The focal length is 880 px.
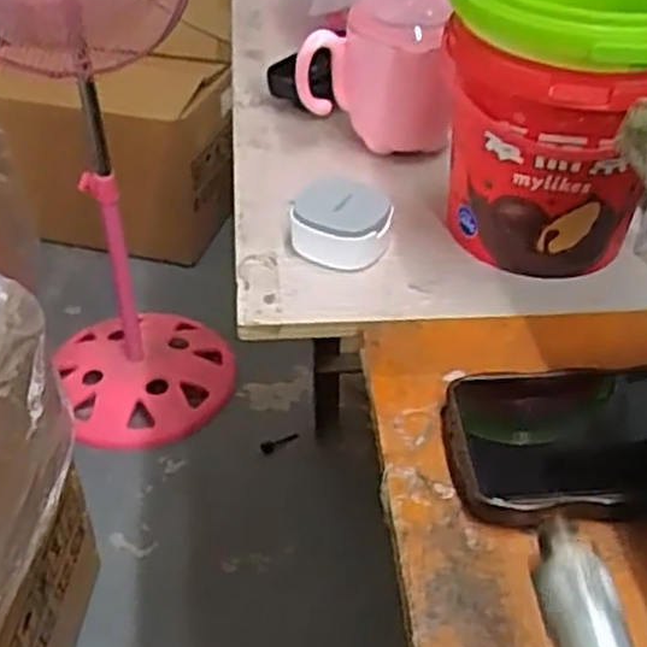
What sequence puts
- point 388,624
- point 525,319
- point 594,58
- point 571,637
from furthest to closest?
point 388,624 > point 525,319 > point 594,58 > point 571,637

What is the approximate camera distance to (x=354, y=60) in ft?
1.835

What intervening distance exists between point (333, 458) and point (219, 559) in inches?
8.79

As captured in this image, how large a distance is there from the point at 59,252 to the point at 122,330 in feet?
1.002

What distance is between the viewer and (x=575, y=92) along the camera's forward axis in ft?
1.344

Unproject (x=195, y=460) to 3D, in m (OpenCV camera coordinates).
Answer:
(-0.190, 0.205, 1.314)

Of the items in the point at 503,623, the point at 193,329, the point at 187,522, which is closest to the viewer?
the point at 503,623

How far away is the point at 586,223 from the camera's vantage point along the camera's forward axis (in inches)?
18.56

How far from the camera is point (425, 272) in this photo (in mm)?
496

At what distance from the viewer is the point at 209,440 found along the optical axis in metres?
1.339

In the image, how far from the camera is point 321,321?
46.5 centimetres

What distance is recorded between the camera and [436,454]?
0.388 m

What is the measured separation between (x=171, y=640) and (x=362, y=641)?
248mm

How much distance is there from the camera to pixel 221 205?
165.2 centimetres

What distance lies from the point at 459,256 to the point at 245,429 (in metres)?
0.890

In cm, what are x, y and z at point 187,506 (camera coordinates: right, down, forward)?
(-19.3, 26.0, 125.3)

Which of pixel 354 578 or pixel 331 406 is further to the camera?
pixel 331 406

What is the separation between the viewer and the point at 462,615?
1.077 feet

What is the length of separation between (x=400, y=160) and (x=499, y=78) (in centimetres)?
16.9

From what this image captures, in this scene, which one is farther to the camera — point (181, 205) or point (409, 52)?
point (181, 205)

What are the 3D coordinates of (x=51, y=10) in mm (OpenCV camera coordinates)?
(-295, -340, 974)

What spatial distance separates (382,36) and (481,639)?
0.370 m

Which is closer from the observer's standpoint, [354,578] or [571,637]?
[571,637]
